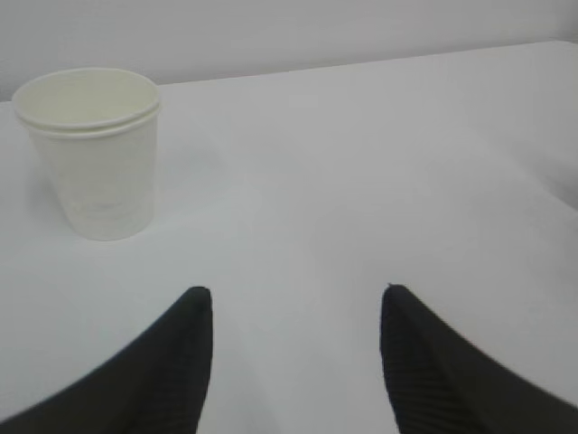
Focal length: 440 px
Looking through the camera, the spot at (354, 408) is about 21.4 centimeters away.
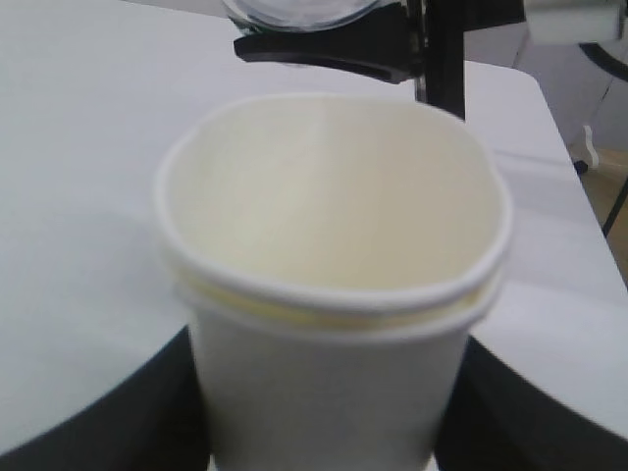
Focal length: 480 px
Looking through the camera, the spot at (538, 102) is about 45.5 centimeters away.
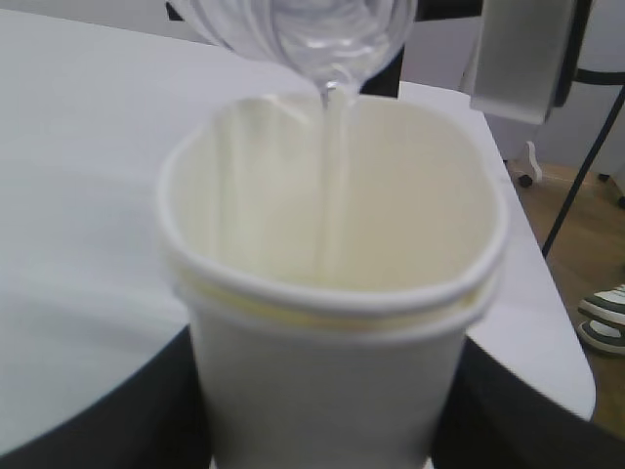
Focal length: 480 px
Looking through the camera, the spot at (22, 330) is about 20.9 centimeters away.
